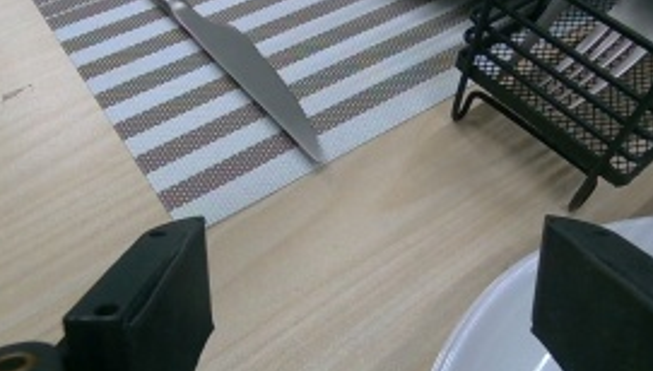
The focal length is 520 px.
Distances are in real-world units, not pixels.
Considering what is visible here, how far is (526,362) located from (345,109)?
13.1 centimetres

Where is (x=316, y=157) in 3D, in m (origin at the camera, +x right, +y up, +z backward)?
(-0.004, 0.011, -0.217)

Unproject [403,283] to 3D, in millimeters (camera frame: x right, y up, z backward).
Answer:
(28, -35, -186)

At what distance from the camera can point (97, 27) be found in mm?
272

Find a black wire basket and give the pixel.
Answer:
(606, 109)

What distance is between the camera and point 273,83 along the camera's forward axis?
24.2 centimetres

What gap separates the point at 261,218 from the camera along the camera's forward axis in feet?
0.663

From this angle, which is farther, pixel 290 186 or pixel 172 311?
pixel 290 186

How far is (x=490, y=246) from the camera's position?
0.640ft

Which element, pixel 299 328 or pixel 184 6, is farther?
pixel 184 6

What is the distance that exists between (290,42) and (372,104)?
5.8 cm

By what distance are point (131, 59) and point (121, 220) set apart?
9.5 centimetres

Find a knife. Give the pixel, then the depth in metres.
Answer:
[222,46], 0.257 metres

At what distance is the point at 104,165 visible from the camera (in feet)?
0.714

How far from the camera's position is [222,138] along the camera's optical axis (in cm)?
22.7

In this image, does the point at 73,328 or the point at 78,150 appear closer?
the point at 73,328

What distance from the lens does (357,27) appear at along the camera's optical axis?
0.895ft

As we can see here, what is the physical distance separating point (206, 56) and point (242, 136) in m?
0.056

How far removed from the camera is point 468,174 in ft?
0.707
